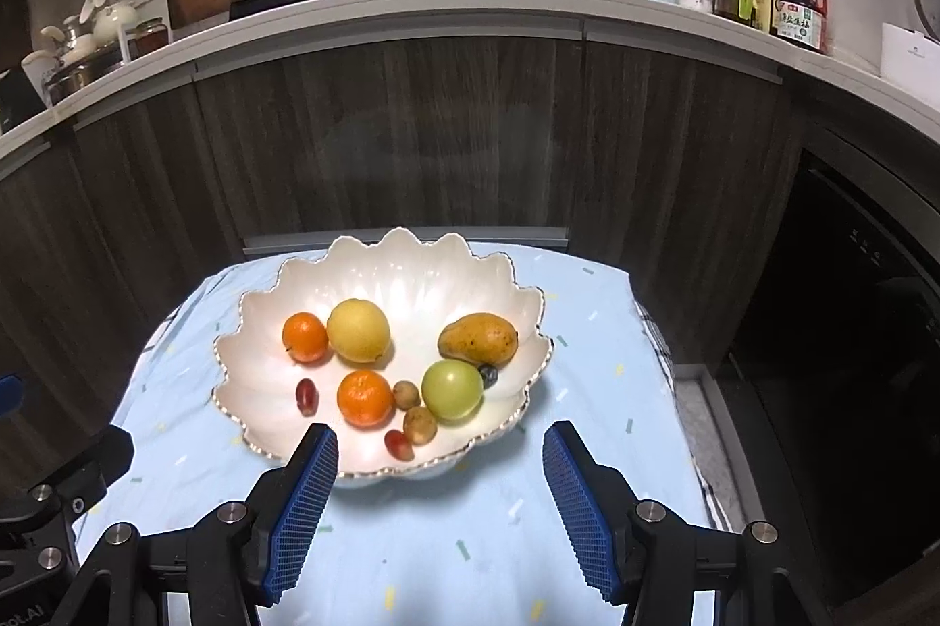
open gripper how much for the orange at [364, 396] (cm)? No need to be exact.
4 centimeters.
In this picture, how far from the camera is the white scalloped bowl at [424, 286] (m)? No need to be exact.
0.44 meters.
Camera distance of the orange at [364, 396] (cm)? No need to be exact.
32 centimeters.
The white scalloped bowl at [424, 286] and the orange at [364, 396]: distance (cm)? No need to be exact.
16 centimeters.
